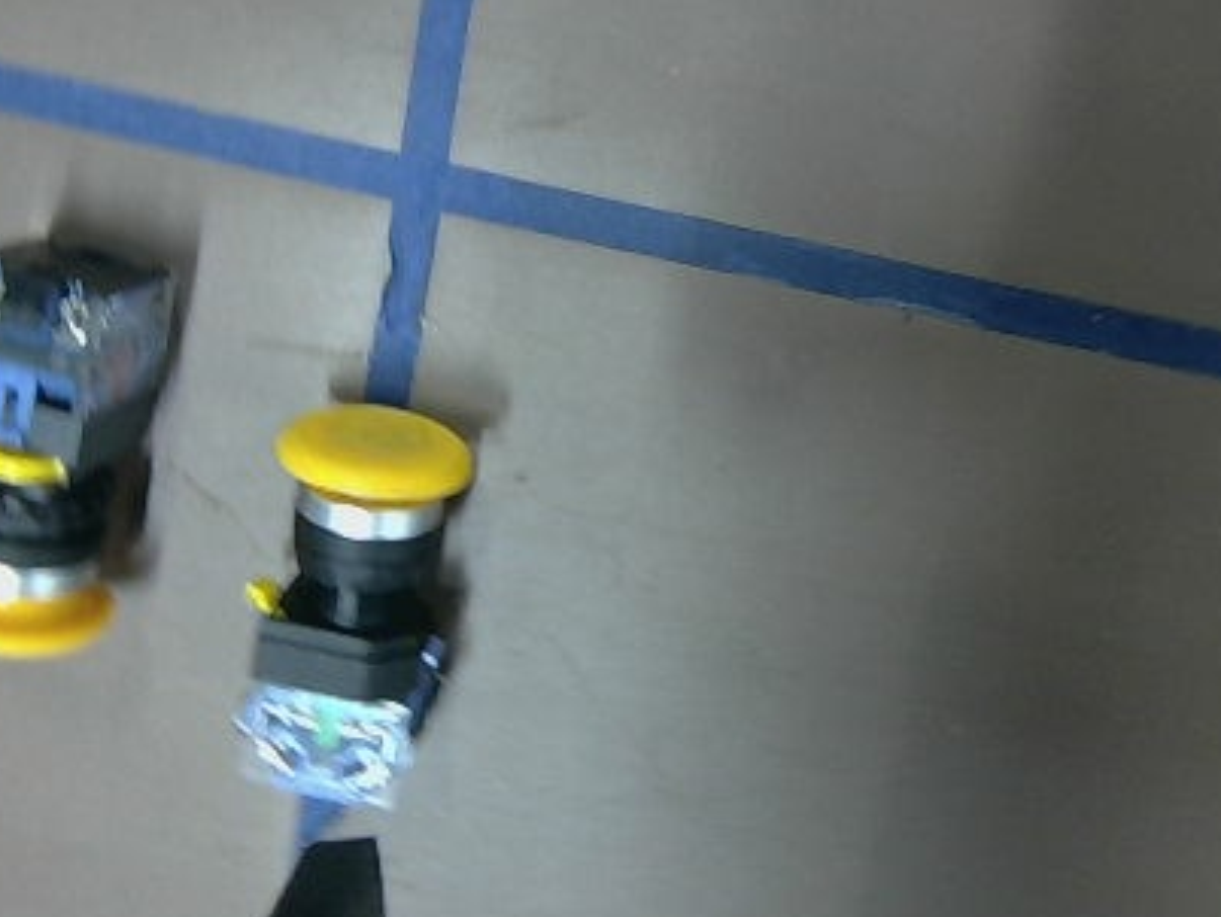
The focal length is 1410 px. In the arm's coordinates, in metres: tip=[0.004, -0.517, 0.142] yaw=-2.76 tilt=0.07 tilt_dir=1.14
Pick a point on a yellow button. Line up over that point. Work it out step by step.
Yellow button: at (362, 453)
Going straight down, the gripper lands at: (786, 519)
Offset right in the picture ~ -0.082 m
Offset up in the picture ~ 0.023 m
Picture right, in the arm's axes = (cos(yaw), sin(yaw)) = (cos(-2.76), sin(-2.76)) = (-0.928, -0.372)
Picture up, in the arm's axes = (-sin(yaw), cos(yaw)) = (0.372, -0.928)
Move = offset right * picture right + offset up * picture up = -0.082 * (-0.928, -0.372) + 0.023 * (0.372, -0.928) = (0.085, 0.009) m
Target = tip + move = (0.004, -0.517) + (0.085, 0.009) = (0.089, -0.508) m
Distance to move = sqrt(0.085**2 + 0.009**2) = 0.085 m
Lined up before moving (within 0.02 m)? 0.085 >= 0.02, so no
